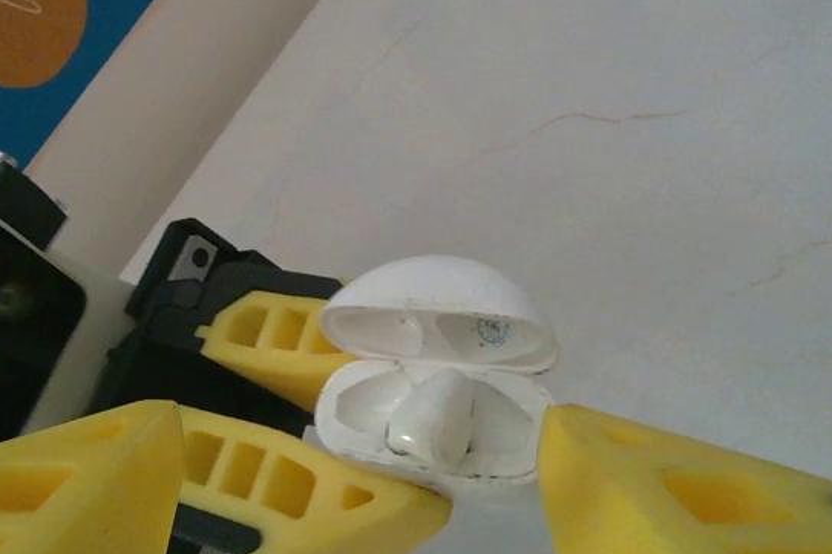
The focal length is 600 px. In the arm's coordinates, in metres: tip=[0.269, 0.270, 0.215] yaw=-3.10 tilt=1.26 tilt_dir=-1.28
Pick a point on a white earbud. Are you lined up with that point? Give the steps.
White earbud: pixel (428, 429)
Going straight down, the gripper lands at: (419, 460)
Error right in the image ~ 0.003 m
Error up in the image ~ 0.005 m
Image right, in the arm's axes = (cos(yaw), sin(yaw)) = (cos(-3.10), sin(-3.10)) = (-0.999, -0.042)
Image up, in the arm's axes = (-sin(yaw), cos(yaw)) = (0.042, -0.999)
Move = error right * image right + error up * image up = 0.003 * (-0.999, -0.042) + 0.005 * (0.042, -0.999) = (-0.003, -0.005) m
Goal = tip + move = (0.269, 0.270) + (-0.003, -0.005) = (0.266, 0.265) m
Distance to move = sqrt((-0.003)**2 + (-0.005)**2) = 0.006 m
Lined up (within 0.02 m)? 0.006 < 0.02, so yes
